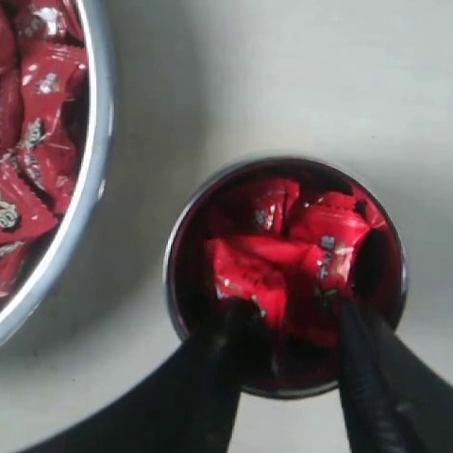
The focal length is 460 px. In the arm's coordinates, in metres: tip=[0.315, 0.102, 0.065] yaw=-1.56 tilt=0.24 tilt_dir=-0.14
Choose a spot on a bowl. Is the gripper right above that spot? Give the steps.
Bowl: pixel (35, 285)
Going straight down, the gripper lands at: (291, 318)
Error right in the picture: about -0.085 m
Error up in the picture: about -0.001 m
Picture right, in the arm's axes = (cos(yaw), sin(yaw)) = (cos(-1.56), sin(-1.56)) = (0.011, -1.000)
Picture up, in the arm's axes = (-sin(yaw), cos(yaw)) = (1.000, 0.011)
Move = error right * picture right + error up * picture up = -0.085 * (0.011, -1.000) + (-0.001) * (1.000, 0.011) = (-0.002, 0.085) m
Goal = tip + move = (0.315, 0.102) + (-0.002, 0.085) = (0.313, 0.187) m
Distance to move = sqrt((-0.002)^2 + 0.085^2) = 0.085 m
Lined up (within 0.02 m)? 0.085 >= 0.02, so no
